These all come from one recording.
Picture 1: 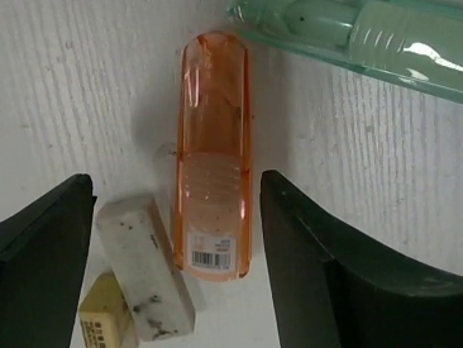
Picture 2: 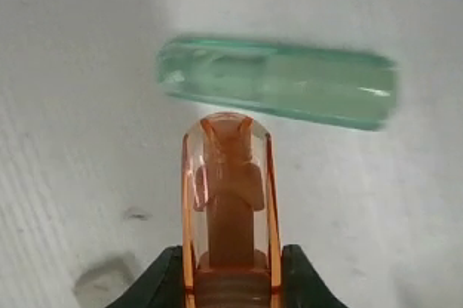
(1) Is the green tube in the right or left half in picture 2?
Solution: right
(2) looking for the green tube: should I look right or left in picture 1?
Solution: right
